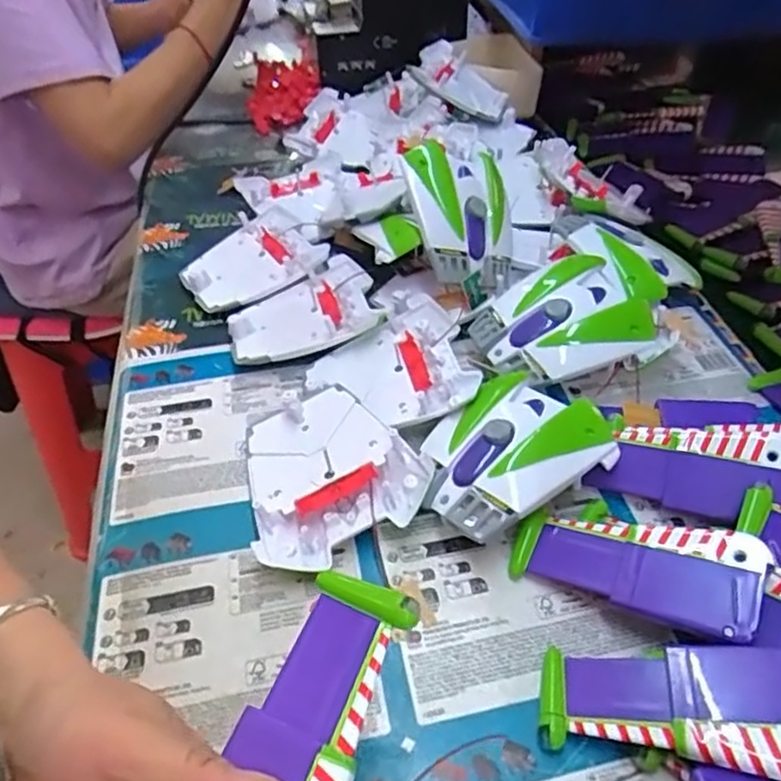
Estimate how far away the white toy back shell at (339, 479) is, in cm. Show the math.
Endpoints: (328, 387), (328, 569)
Actual span ≈ 10.7 cm
Span in pixels = 569 - 387 = 182 px
Focal length ≈ 670 px
Distance from the camera = focal length · actual span / span in pixels = 670 · 10.7 / 182 = 39.4 cm
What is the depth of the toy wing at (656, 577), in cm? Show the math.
Endpoints: (515, 539), (763, 594)
Actual span ≈ 12.8 cm
Span in pixels = √((763 - 515)² + (594 - 539)²) = 254 px
Distance from the camera = focal length · actual span / span in pixels = 670 · 12.8 / 254 = 33.8 cm
